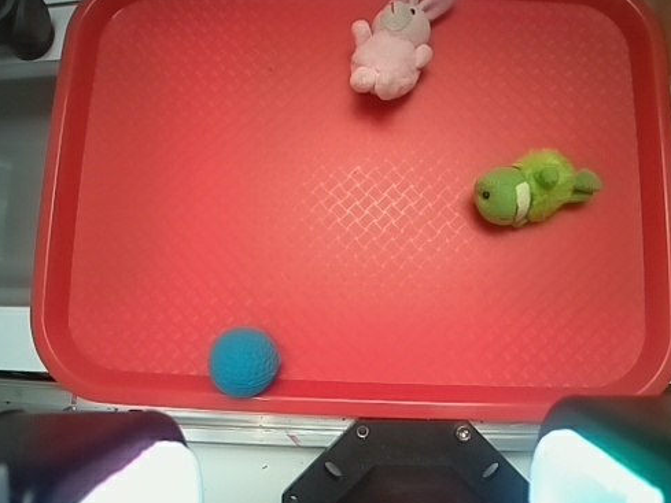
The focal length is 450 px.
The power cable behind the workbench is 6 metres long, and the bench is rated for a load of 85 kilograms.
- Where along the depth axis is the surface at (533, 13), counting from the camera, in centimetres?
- Estimated at 31.5 centimeters.
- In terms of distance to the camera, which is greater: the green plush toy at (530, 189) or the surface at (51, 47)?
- The surface at (51, 47) is further.
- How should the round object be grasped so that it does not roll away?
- Gently, from opposite sides
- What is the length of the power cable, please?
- 6 metres
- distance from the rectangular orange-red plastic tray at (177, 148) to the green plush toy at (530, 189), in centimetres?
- About 23.2 centimeters, straight-line.
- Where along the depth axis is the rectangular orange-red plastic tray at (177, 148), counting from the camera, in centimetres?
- The camera is 31.0 centimeters from the rectangular orange-red plastic tray at (177, 148).
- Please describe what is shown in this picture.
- A red tray holds a pink plush rabbit, a green plush toy and a blue textured ball, with parts of a gripper visible at the bottom edge.
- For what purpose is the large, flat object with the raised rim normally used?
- Carrying or holding items
